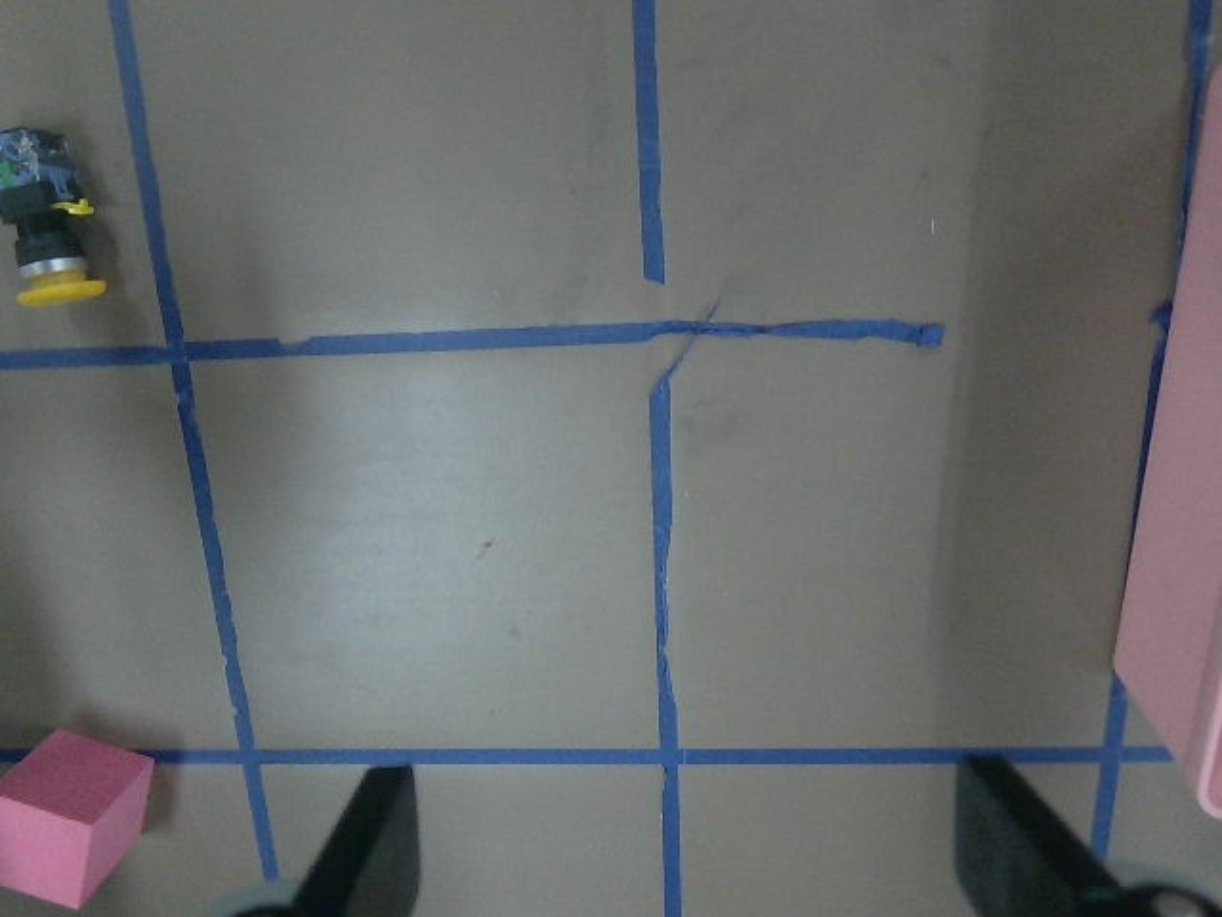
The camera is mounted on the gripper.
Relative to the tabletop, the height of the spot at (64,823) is 53 millimeters.
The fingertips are 290 millimeters off the tabletop.
